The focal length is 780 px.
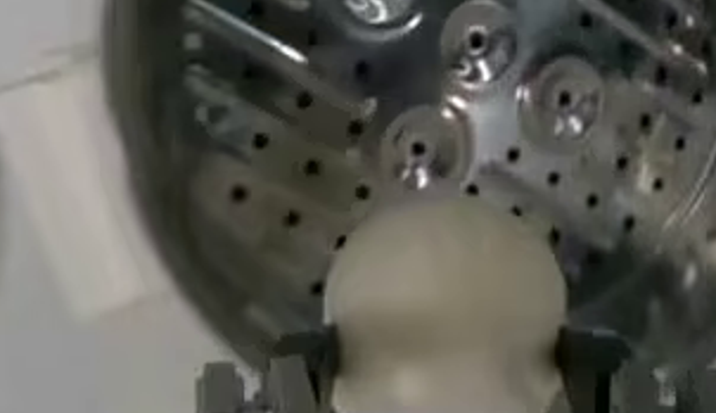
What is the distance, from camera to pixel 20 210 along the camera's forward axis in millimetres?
449

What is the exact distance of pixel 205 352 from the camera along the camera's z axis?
1.645ft

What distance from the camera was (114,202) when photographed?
1.516 feet

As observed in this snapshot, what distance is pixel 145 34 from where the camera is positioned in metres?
0.317

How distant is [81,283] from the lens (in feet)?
1.539

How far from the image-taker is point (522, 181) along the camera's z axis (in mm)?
420

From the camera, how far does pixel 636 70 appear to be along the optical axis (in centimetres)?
40.5

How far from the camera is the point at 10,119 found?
0.435 m

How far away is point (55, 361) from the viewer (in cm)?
47.7
